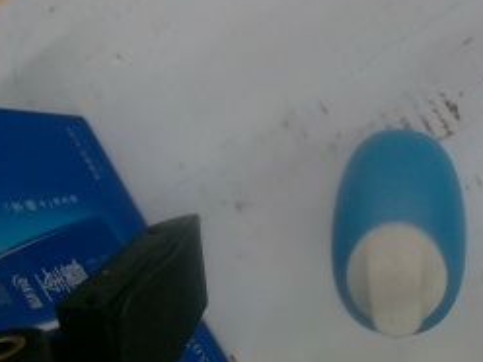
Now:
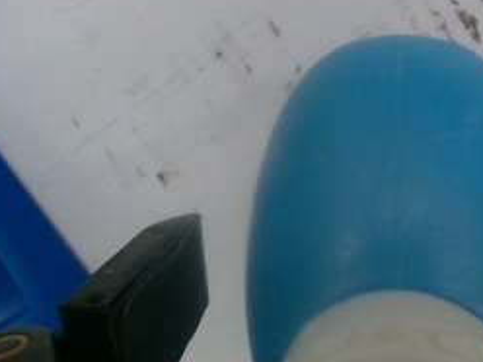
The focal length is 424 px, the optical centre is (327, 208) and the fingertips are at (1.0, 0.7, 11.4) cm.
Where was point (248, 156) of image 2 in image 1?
[301, 193]
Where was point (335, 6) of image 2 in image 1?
[365, 96]
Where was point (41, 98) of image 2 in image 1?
[160, 149]
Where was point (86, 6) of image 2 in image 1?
[198, 90]
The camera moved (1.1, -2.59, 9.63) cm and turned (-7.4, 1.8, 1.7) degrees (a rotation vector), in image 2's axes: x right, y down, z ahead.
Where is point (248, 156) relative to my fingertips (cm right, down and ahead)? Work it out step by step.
In image 1: (301, 193)
Lens distortion: small
Corrected for the turn = (301, 193) rotated by (7.4, -1.8, -1.7) degrees = (286, 139)
Parallax in x = 286 - 248 = 38 px
Pixels from centre = 286 - 327 = -41 px
Depth = (focal length · move right - pixels from centre · move ahead) / parallax = (424 · 1.1 - (-41) · 9.63) / 38 = (466.4 - (-394.83)) / 38 = 861.23 / 38 = 22.7 cm
Right of the camera = (x - centre x) · depth / focal length = (248 - 327) · 22.7 / 424 = -4.2 cm
Down from the camera = (y - centre y) · depth / focal length = (156 - 208) · 22.7 / 424 = -2.8 cm
Offset = (right, down, depth) - fingertips = (-4.2, -2.8, 22.7) - (1.0, 0.7, 11.4) = (-5.2, -3.5, 11.3) cm
If I closed now, would that point be between the fingertips? no
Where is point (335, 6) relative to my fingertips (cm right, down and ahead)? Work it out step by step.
In image 1: (365, 96)
Lens distortion: small
Corrected for the turn = (365, 96) rotated by (7.4, -1.8, -1.7) degrees = (349, 34)
Parallax in y = 34 - 6 = 28 px
Pixels from centre = 34 - 208 = -174 px
Depth = (focal length · move down - pixels from centre · move ahead) / parallax = (424 · (-2.59) - (-174) · 9.63) / 28 = (-1098.16 - (-1675.62)) / 28 = 577.46 / 28 = 20.6 cm
Right of the camera = (x - centre x) · depth / focal length = (335 - 327) · 20.6 / 424 = 0.4 cm
Down from the camera = (y - centre y) · depth / focal length = (6 - 208) · 20.6 / 424 = -9.8 cm
Offset = (right, down, depth) - fingertips = (0.4, -9.8, 20.6) - (1.0, 0.7, 11.4) = (-0.6, -10.5, 9.2) cm
If I closed now, would that point be between the fingertips? no
